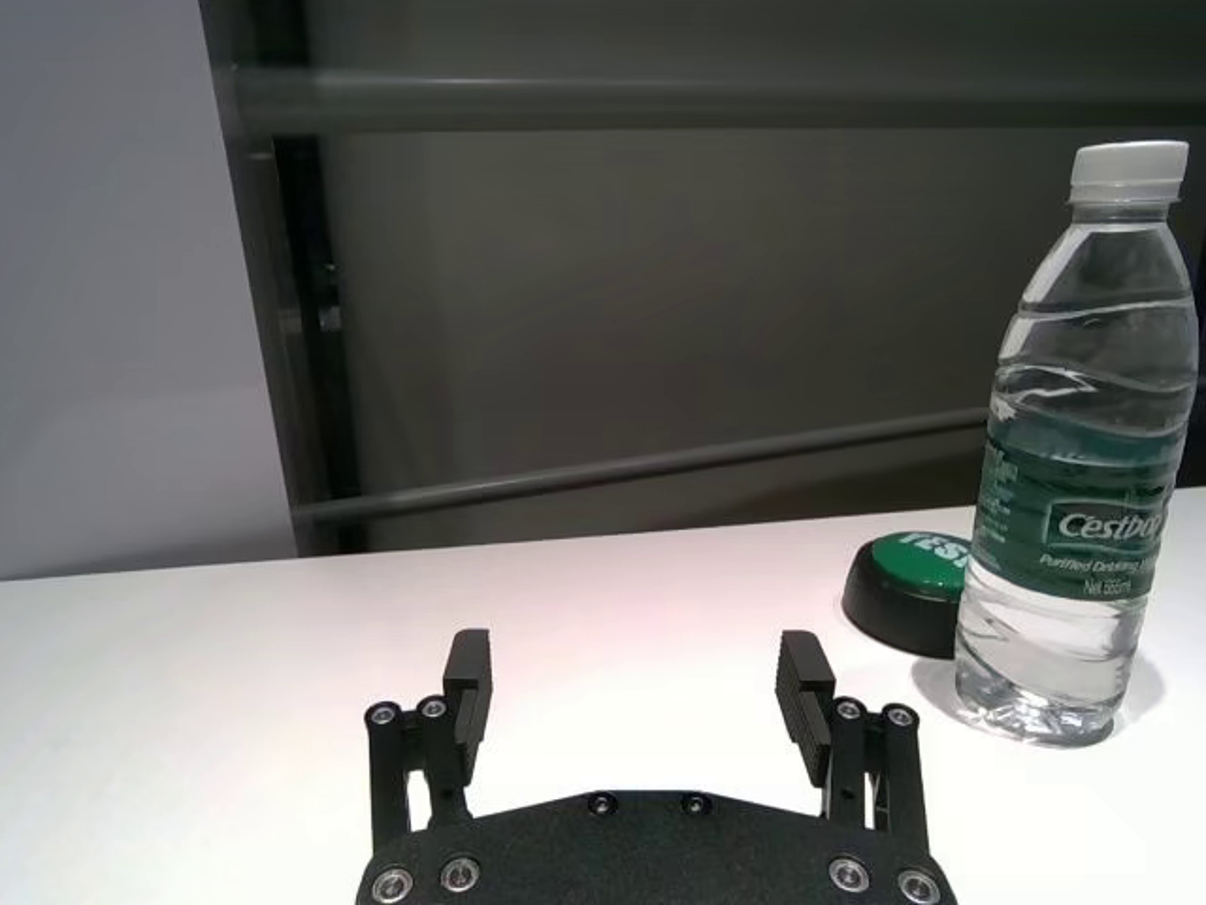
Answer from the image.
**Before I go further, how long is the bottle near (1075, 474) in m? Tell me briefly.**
Measured along its longest side, the bottle near (1075, 474) is about 0.222 m.

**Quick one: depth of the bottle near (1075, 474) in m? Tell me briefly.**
In this image, the depth of the bottle near (1075, 474) is roughly 0.256 m.

